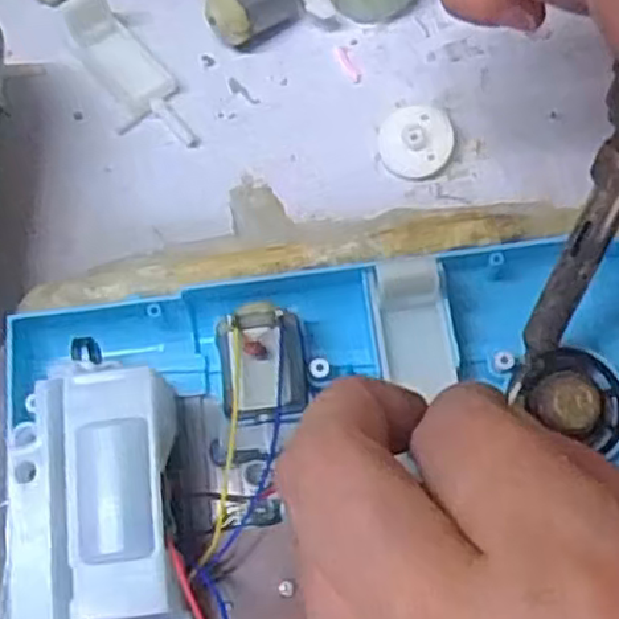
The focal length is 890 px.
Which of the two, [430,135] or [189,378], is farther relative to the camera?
[430,135]

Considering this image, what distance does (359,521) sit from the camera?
148mm

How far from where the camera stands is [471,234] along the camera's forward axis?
224 millimetres

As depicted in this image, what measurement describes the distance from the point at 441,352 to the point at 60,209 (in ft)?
0.43

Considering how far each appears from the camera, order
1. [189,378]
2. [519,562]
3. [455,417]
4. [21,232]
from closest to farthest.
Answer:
[519,562], [455,417], [189,378], [21,232]

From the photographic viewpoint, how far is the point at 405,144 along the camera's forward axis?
10.70 inches

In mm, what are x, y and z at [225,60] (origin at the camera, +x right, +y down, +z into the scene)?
(-28, -82, 291)

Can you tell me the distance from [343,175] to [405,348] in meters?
0.08

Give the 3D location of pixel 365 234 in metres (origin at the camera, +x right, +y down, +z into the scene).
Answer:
(0.014, -0.019, 0.224)

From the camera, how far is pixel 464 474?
0.519ft

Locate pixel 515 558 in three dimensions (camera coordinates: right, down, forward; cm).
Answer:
(3.3, 4.0, 14.1)

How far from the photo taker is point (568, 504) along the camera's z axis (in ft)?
0.47

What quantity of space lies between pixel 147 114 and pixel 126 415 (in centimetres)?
13.0

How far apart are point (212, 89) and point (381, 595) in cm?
19.1

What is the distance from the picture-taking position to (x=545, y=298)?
19.8 cm

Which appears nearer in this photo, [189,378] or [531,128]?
[189,378]

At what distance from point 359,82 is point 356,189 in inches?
1.52

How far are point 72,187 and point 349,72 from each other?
0.316ft

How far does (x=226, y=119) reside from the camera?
0.28 meters

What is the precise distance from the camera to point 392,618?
0.14 meters

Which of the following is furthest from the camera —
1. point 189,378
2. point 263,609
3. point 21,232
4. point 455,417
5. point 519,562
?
point 21,232

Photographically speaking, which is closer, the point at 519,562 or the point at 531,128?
the point at 519,562

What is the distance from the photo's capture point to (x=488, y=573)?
0.14 m
